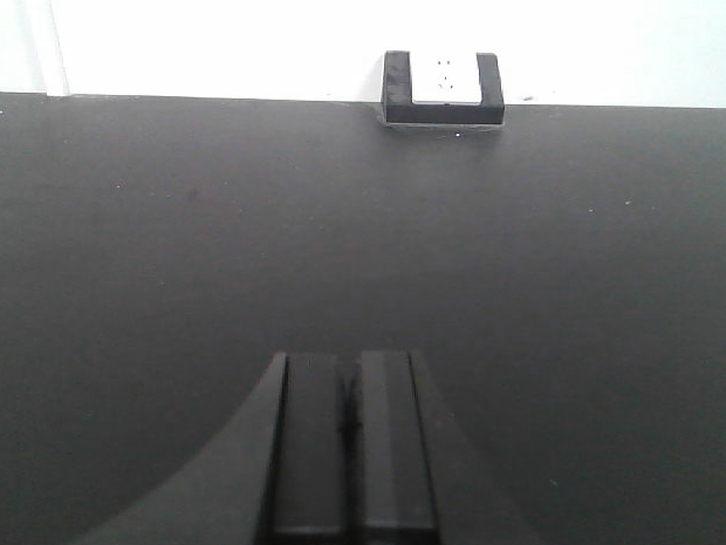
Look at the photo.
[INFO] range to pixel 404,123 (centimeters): 71.4
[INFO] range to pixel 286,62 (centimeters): 75.6
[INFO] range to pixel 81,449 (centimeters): 28.7
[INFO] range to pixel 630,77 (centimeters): 78.7
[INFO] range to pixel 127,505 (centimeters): 26.2
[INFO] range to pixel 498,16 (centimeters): 73.4
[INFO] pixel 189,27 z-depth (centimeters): 72.6
